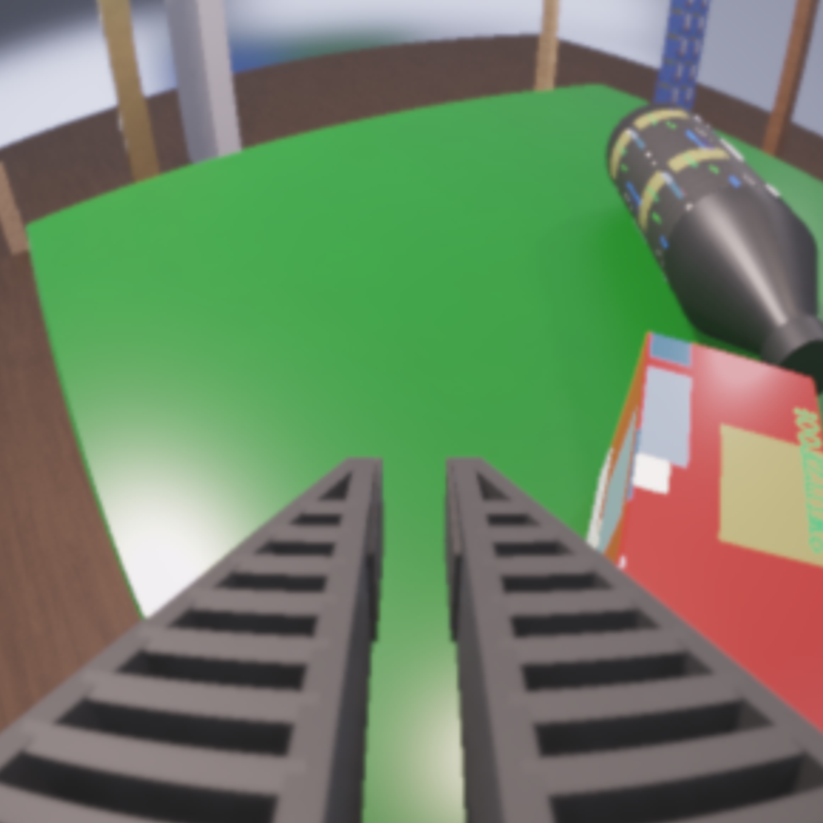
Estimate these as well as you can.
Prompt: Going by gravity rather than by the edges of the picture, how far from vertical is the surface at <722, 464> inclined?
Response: 90°

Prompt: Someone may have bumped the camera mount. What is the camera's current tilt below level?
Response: 45°

